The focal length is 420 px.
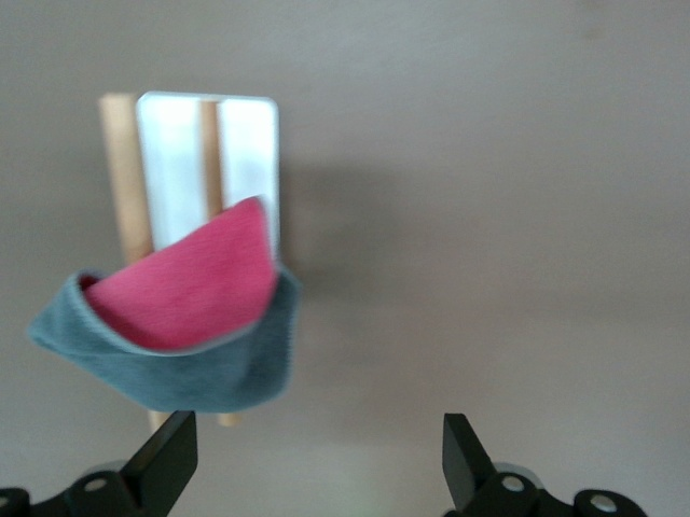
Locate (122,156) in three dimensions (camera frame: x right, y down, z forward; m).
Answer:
(-0.120, -0.057, 0.220)

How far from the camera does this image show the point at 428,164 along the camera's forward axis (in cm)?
36.6

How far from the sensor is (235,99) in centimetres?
33.3

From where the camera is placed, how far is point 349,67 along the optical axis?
33.2 cm

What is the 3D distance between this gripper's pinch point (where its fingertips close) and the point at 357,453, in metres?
0.362

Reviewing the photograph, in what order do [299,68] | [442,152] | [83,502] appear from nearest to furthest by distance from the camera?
[83,502]
[299,68]
[442,152]

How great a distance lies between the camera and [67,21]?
0.307 m

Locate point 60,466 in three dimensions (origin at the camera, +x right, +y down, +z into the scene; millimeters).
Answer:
(-321, 228, 463)

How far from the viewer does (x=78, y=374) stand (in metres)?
0.420

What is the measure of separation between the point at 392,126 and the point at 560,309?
0.849ft

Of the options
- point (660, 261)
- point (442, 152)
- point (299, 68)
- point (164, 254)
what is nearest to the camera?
point (164, 254)

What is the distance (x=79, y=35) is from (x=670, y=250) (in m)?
0.559

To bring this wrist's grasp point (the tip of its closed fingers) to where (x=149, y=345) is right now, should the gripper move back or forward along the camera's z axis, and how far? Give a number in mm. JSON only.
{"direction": "forward", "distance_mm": 87}

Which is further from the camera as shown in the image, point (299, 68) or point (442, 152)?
point (442, 152)

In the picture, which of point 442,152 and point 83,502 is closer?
point 83,502

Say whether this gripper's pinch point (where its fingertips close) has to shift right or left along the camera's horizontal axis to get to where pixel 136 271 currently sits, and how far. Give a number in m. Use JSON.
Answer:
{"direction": "left", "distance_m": 0.113}

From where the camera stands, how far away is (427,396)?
0.463 meters

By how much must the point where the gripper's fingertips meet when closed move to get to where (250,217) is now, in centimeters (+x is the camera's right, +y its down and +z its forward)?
(-5.3, -9.2, 10.8)

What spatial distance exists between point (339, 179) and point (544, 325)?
0.877 feet

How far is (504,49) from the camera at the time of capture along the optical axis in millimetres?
336

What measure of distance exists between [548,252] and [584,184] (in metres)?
0.070

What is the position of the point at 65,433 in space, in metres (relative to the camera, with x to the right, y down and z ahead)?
(-0.305, 0.184, 0.446)

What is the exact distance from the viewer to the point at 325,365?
43.7 cm

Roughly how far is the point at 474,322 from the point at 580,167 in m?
0.177

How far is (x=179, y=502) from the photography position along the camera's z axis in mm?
496

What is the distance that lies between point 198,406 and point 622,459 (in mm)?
529

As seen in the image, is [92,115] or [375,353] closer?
[92,115]
